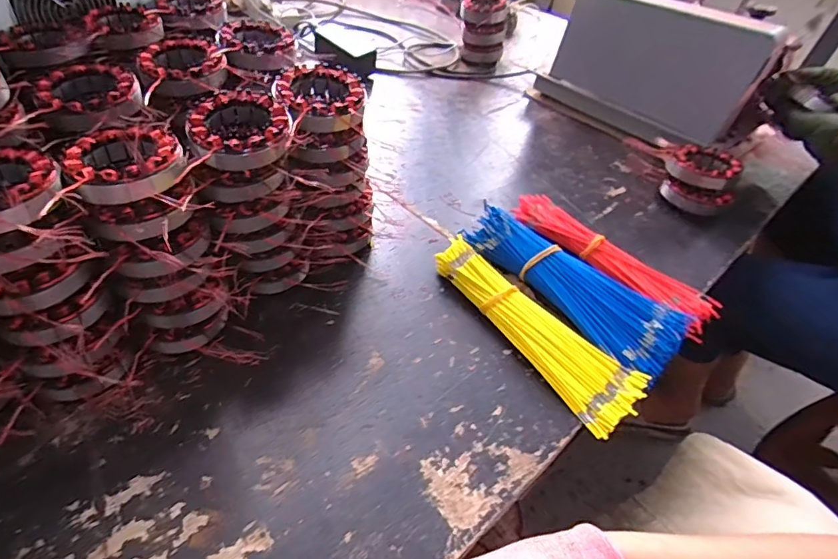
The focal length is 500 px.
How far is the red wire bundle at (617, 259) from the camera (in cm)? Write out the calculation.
Edges: (521, 195), (707, 322)
Physical size ≈ 26.8 cm
Size in the image = sqrt((707 - 521)^2 + (322 - 195)^2) = 225 px
Distance from the camera = focal length * physical size / size in the image = 500 * 26.8 / 225 = 59.6 cm
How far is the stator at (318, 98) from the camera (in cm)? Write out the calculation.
Edges: (273, 94), (367, 94)
Physical size ≈ 9.0 cm
Size in the image = 367 - 273 = 94 px
Distance from the camera = focal length * physical size / size in the image = 500 * 9.0 / 94 = 47.9 cm
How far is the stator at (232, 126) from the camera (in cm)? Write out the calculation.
Edges: (184, 129), (293, 129)
Physical size ≈ 9.5 cm
Size in the image = 293 - 184 = 109 px
Distance from the camera = focal length * physical size / size in the image = 500 * 9.5 / 109 = 43.6 cm
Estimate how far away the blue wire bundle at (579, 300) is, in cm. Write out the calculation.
Edges: (462, 232), (671, 359)
Physical size ≈ 27.0 cm
Size in the image = sqrt((671 - 462)^2 + (359 - 232)^2) = 245 px
Distance from the camera = focal length * physical size / size in the image = 500 * 27.0 / 245 = 55.1 cm
